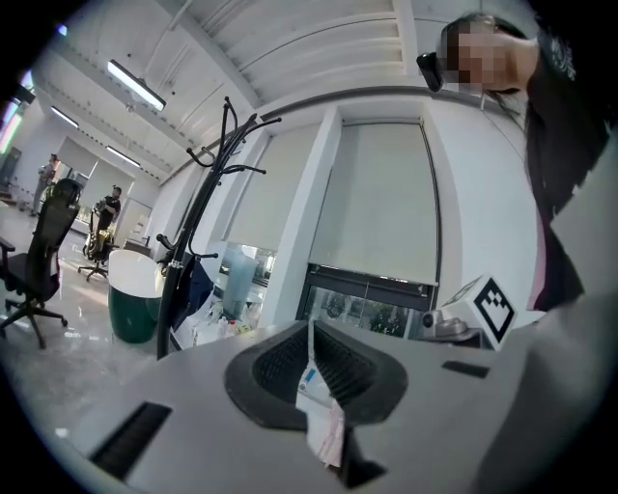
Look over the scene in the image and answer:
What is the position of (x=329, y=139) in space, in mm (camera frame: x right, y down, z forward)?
(145, -840, 975)

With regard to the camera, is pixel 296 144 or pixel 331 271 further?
pixel 296 144

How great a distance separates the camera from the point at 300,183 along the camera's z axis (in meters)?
0.870

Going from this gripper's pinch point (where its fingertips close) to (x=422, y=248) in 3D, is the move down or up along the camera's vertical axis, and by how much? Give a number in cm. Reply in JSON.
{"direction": "up", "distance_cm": 4.8}

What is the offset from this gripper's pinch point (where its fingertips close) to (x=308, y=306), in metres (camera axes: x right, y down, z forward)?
(-0.027, 0.391, 0.943)

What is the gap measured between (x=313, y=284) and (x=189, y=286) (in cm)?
71.1

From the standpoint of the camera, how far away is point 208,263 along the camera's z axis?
1165 mm

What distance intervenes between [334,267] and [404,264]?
0.398 metres

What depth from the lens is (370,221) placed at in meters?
0.859

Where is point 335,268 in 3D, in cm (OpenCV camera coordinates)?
(15.5, 13.5, 90.9)

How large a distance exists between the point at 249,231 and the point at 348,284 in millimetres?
869

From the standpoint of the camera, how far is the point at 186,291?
41.3cm

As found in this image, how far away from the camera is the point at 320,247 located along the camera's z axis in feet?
3.070

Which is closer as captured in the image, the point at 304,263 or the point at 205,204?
the point at 205,204

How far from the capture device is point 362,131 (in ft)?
3.643

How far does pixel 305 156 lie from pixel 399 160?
0.779m

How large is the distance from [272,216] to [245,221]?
29.8cm

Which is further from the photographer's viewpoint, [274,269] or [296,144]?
[296,144]

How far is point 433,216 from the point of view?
0.718m

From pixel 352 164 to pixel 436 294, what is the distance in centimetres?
105.5

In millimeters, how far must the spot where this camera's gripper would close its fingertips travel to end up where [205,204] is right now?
591

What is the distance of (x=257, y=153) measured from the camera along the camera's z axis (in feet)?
4.792

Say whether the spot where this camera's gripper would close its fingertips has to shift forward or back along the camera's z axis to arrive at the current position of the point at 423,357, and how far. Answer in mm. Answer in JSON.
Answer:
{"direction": "back", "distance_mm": 60}

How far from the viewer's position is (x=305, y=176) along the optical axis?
0.876m

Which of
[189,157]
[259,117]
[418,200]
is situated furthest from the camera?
[189,157]

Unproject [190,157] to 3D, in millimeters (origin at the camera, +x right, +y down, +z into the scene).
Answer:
(-2545, -1906, 2275)

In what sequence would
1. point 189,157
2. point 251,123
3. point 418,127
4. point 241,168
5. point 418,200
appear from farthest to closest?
1. point 189,157
2. point 418,127
3. point 418,200
4. point 251,123
5. point 241,168
